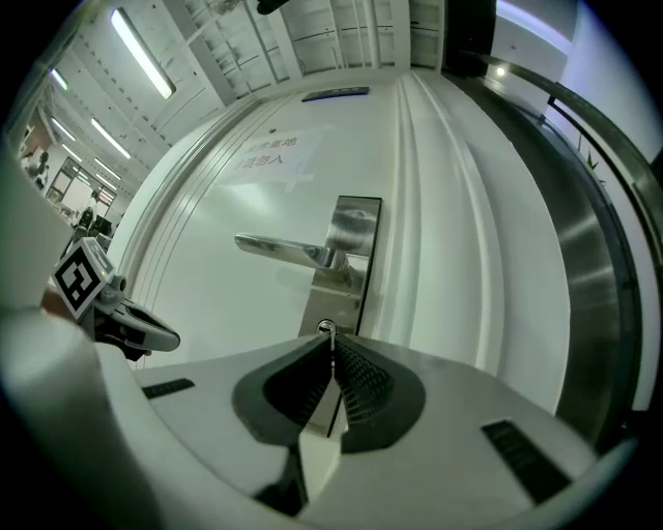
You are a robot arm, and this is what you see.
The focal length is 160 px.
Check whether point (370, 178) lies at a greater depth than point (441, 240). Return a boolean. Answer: True
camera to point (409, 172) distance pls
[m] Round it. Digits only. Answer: 0.22
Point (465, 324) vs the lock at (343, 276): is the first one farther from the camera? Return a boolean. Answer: False
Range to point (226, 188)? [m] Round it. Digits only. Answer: 0.35
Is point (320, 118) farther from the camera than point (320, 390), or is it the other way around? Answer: point (320, 118)
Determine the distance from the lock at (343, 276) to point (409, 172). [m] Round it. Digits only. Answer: 0.20
